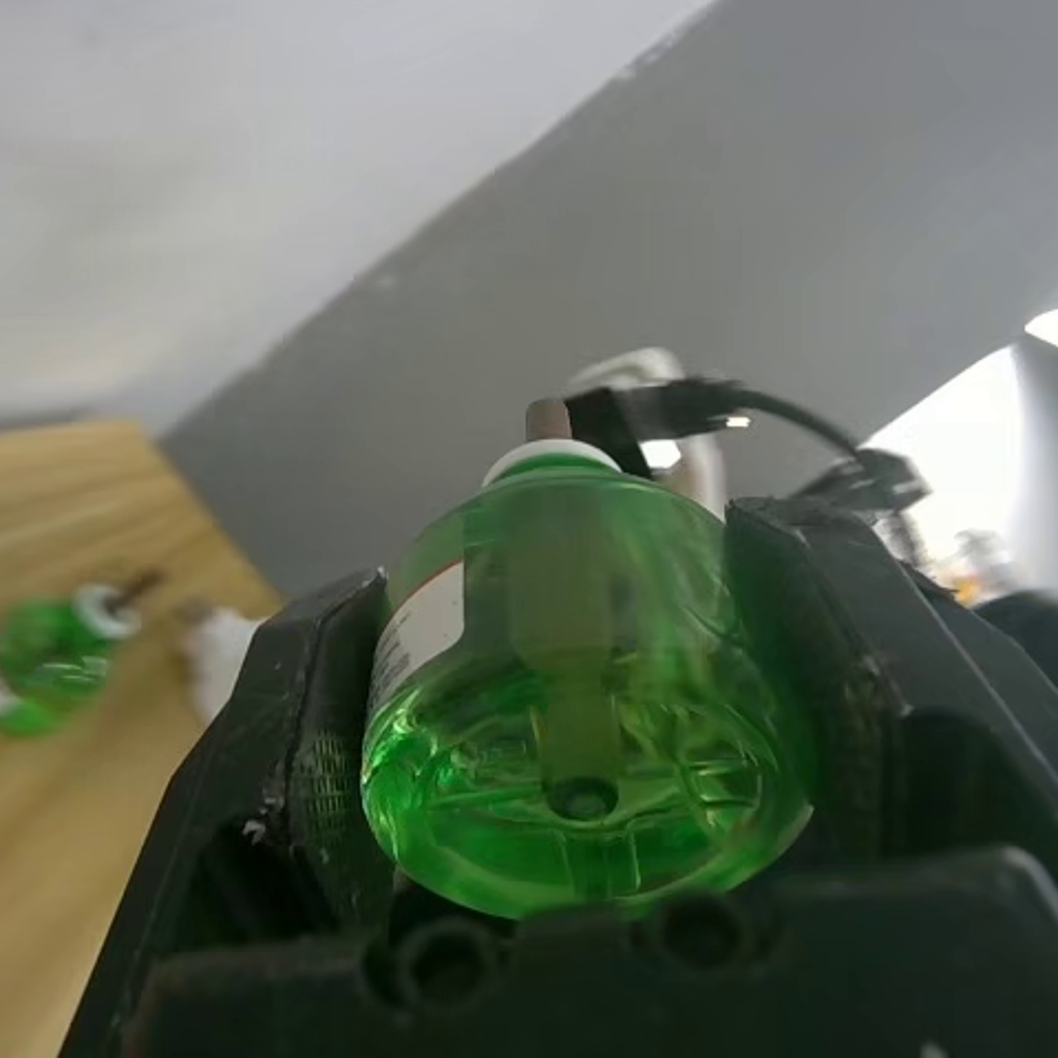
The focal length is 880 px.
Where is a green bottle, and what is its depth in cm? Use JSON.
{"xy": [562, 703], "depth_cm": 7.8}
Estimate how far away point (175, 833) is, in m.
0.07
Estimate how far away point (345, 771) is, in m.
0.08
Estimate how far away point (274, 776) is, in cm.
6.8
